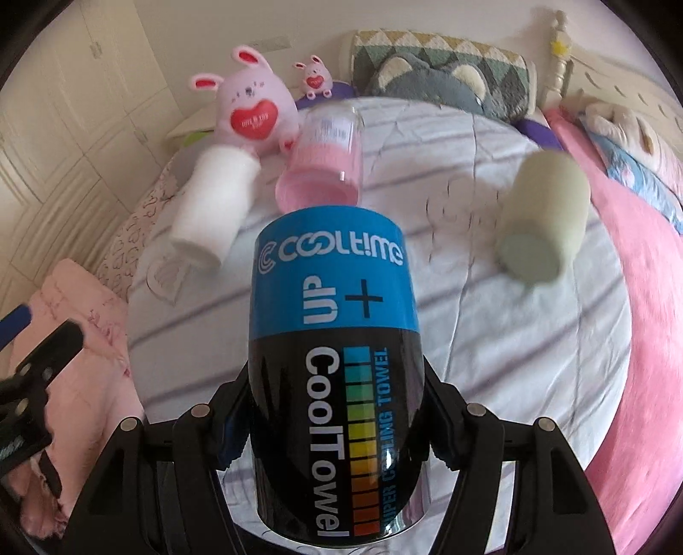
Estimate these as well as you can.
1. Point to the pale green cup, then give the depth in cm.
<541, 214>, 12.7 centimeters
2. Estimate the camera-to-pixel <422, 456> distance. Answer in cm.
The camera sees pixel <422, 456> at a depth of 7.1 centimeters.
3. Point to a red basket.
I don't see any red basket in this image.
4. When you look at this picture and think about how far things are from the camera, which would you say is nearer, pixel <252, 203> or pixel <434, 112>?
Of pixel <252, 203> and pixel <434, 112>, nearest the camera position is pixel <252, 203>.
